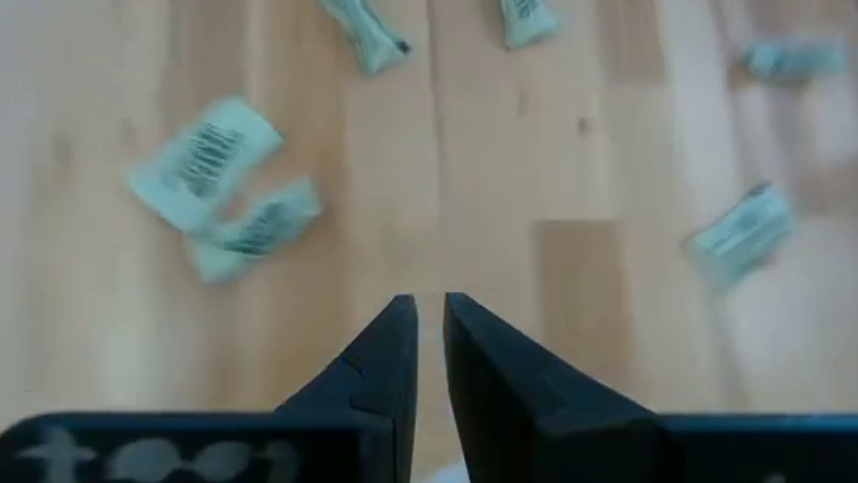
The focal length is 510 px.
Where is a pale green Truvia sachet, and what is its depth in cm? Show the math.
Location: (186, 183)
Endpoints: (157, 210), (254, 113)
Size in pixels = sqrt((254 - 157)^2 + (210 - 113)^2) = 137 px
True size: about 6.0 cm
Distance from the camera = focal length * true size / size in pixels = 510 * 6.0 / 137 = 22.3 cm
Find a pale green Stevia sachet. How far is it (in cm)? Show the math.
Location: (235, 244)
Endpoints: (195, 265), (320, 200)
Size in pixels = sqrt((320 - 195)^2 + (265 - 200)^2) = 141 px
True size: about 5.9 cm
Distance from the camera = focal length * true size / size in pixels = 510 * 5.9 / 141 = 21.3 cm
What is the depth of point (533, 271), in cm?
23.8
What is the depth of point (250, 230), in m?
0.217
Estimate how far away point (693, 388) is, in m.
0.240
